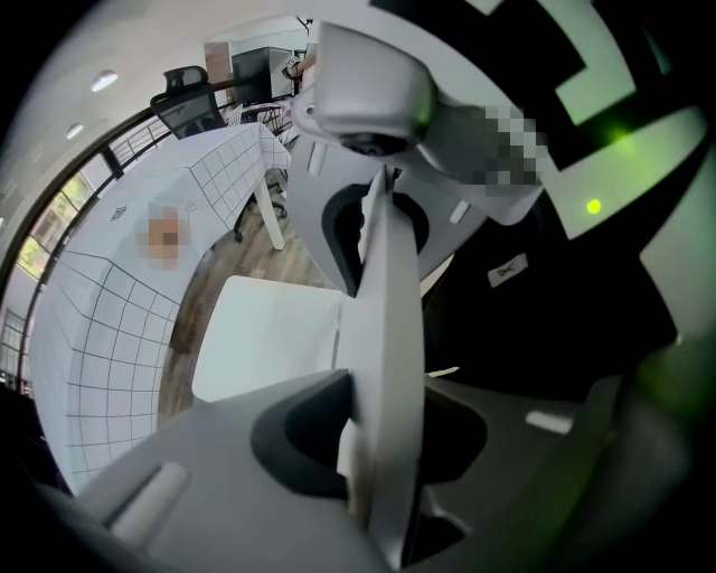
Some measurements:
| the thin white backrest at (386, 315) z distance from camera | 3.0 inches |
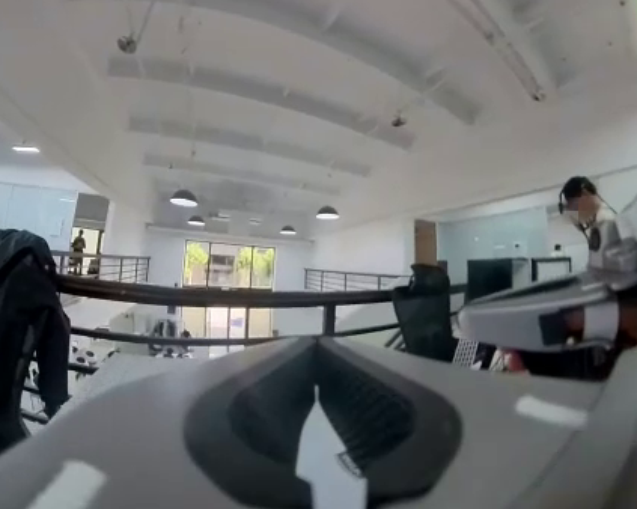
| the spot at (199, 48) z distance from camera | 65.6 inches |
